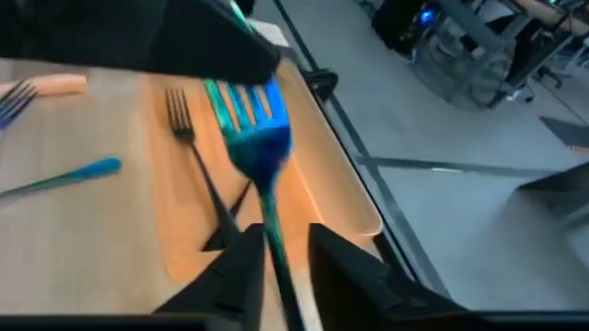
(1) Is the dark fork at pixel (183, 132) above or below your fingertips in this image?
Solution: The dark fork at pixel (183, 132) appears above the fingertips in the image.
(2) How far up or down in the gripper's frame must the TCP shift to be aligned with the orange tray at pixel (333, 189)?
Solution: For the arm to point straight at the orange tray at pixel (333, 189), its up/down shift in the gripper's own frame is 8.5 centimeters down.
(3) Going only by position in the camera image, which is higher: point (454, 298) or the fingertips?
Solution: In the camera image, the fingertips appear higher than point (454, 298).
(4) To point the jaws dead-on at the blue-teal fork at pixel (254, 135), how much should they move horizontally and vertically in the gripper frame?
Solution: It's 1.3 centimeters left and 2.7 centimeters up in the gripper's frame.
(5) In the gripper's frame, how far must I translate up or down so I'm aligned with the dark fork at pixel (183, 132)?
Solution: For the arm to point straight at the dark fork at pixel (183, 132), its up/down shift in the gripper's own frame is 2.8 centimeters down.
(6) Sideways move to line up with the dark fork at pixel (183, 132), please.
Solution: 9.6 centimeters left, approximately.
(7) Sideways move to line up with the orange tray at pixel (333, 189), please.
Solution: 6.6 centimeters right, approximately.
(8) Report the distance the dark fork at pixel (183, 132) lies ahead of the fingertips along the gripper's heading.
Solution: Roughly 28.6 centimeters ahead of the tips.
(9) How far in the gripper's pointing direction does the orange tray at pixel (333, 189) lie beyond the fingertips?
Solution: 25.8 centimeters in the pointing direction.
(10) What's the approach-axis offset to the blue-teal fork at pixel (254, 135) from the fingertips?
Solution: About 3.0 centimeters along the axis.
